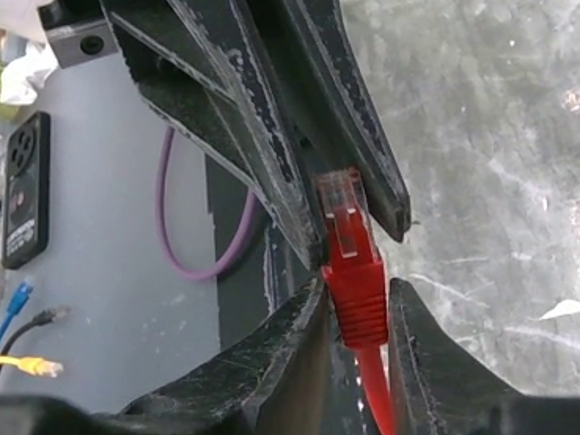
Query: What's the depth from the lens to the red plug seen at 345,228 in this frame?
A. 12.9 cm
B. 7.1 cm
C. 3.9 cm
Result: A. 12.9 cm
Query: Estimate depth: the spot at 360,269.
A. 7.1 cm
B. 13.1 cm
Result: B. 13.1 cm
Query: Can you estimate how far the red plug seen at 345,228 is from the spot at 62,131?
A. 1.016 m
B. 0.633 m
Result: B. 0.633 m
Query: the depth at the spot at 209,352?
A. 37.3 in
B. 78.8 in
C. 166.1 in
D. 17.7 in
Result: D. 17.7 in
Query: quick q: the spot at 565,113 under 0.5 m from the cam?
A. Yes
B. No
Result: A. Yes
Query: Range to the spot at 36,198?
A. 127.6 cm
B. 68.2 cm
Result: B. 68.2 cm
